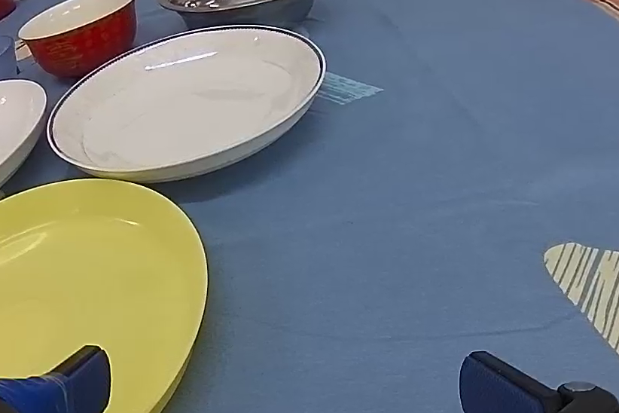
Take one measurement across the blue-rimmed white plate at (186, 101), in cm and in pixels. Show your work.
True size ≈ 17.1 cm
Edge pixels: (52, 150), (325, 59)
Apparent size = √((325 - 52)² + (150 - 59)²) = 288 px
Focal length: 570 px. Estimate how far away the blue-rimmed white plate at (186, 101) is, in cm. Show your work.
Distance = focal length · true size / apparent size = 570 · 17.1 / 288 = 33.8 cm
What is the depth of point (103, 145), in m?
0.339
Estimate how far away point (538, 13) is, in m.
0.431
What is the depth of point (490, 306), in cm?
21.6
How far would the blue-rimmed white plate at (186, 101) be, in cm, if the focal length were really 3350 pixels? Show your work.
Distance = focal length · true size / apparent size = 3350 · 17.1 / 288 = 198.9 cm
